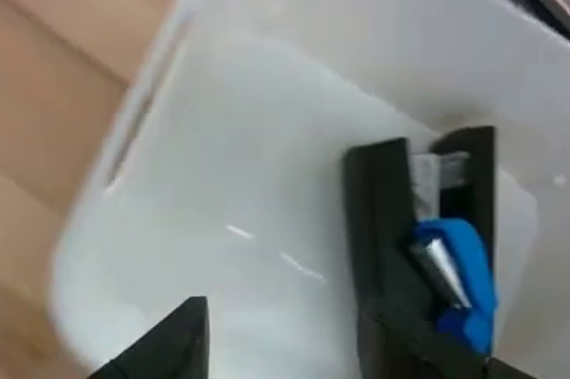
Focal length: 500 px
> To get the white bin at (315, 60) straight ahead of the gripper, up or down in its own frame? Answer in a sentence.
Go up.
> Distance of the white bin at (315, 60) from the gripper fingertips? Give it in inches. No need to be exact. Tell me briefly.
About 6 inches from the white bin at (315, 60).
